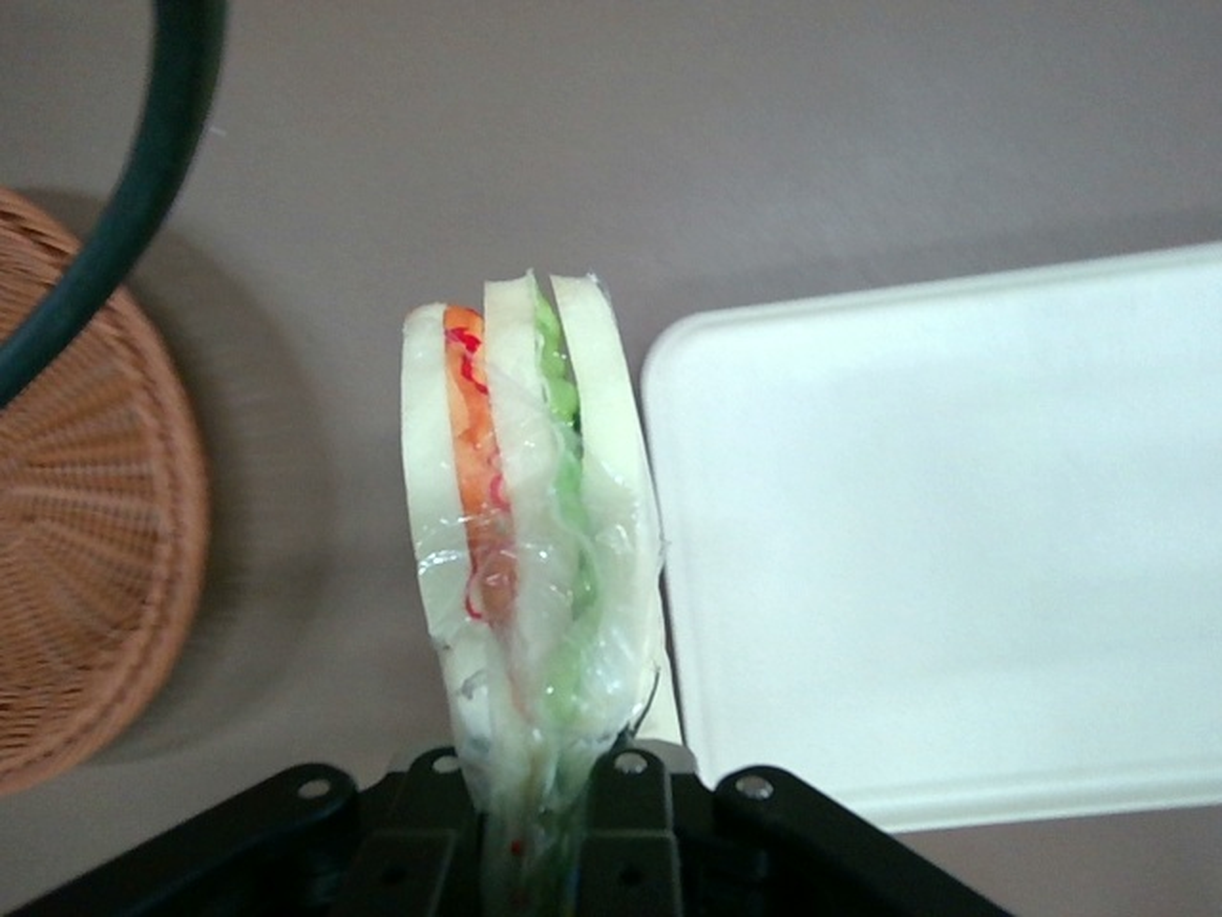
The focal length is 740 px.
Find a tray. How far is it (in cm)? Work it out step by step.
Location: (955, 537)
Edge pixels: (928, 285), (977, 823)
Size in pixels = sqrt((977 - 928)^2 + (823 - 285)^2) = 540 px
Physical size ≈ 27.1 cm
Distance from the camera = focal length * physical size / size in pixels = 740 * 27.1 / 540 = 37.1 cm
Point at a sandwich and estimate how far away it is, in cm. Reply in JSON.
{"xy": [526, 554], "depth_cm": 12.3}
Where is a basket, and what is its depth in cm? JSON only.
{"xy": [86, 554], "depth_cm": 36.6}
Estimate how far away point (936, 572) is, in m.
0.361
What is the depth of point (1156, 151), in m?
0.335
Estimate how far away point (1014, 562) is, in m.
0.358
